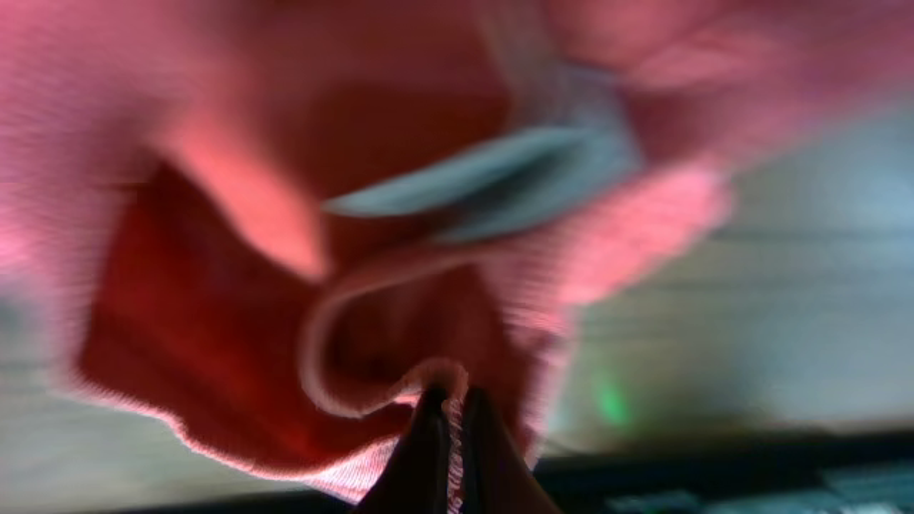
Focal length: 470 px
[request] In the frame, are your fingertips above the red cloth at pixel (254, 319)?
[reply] Nope.
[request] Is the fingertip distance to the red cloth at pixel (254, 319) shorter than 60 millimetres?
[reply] Nope.
